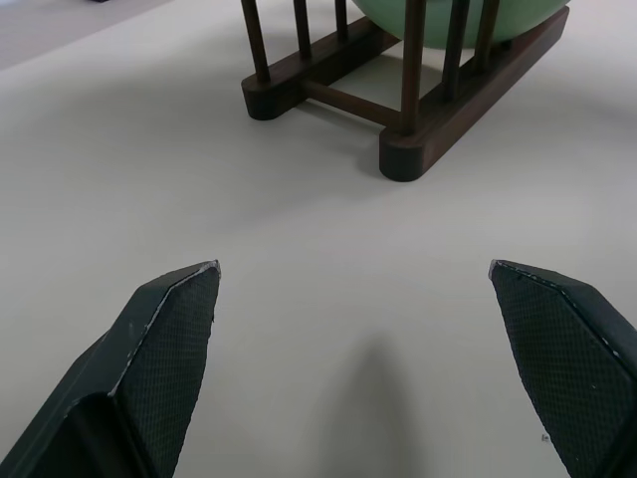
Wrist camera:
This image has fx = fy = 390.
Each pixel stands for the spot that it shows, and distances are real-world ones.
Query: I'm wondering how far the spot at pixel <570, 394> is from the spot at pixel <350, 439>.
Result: Measured in 3D, the distance from the spot at pixel <350, 439> to the spot at pixel <570, 394> is 6.7 cm.
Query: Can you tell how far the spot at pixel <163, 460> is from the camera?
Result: The image puts the spot at pixel <163, 460> at a depth of 6.6 cm.
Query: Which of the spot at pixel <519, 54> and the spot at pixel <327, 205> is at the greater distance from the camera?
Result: Between the spot at pixel <519, 54> and the spot at pixel <327, 205>, the greater distance from the camera belongs to the spot at pixel <519, 54>.
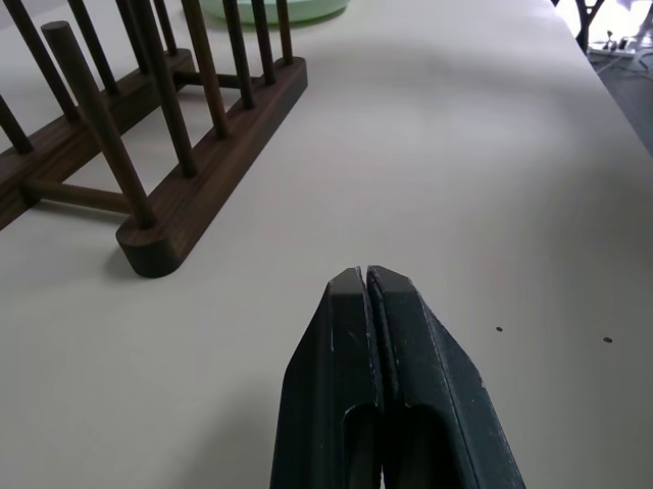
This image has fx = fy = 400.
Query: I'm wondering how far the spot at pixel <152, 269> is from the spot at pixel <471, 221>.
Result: Measured in 3D, the distance from the spot at pixel <471, 221> to the spot at pixel <152, 269> is 15.3 cm.
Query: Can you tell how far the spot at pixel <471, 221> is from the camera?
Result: The image puts the spot at pixel <471, 221> at a depth of 20.0 cm.
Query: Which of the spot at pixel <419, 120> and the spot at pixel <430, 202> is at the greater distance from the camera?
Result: Between the spot at pixel <419, 120> and the spot at pixel <430, 202>, the greater distance from the camera belongs to the spot at pixel <419, 120>.
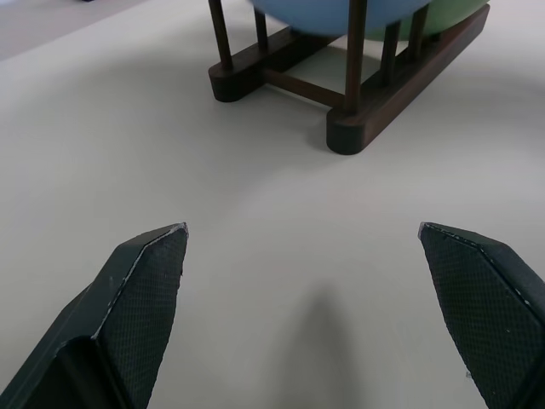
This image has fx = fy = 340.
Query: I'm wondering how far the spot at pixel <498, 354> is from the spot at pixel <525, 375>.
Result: Measured in 3D, the distance from the spot at pixel <525, 375> to the spot at pixel <498, 354> is 0.7 cm.
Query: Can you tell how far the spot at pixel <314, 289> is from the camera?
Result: The image puts the spot at pixel <314, 289> at a depth of 13.8 cm.
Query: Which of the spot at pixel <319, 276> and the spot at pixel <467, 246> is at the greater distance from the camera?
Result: Between the spot at pixel <319, 276> and the spot at pixel <467, 246>, the greater distance from the camera belongs to the spot at pixel <319, 276>.
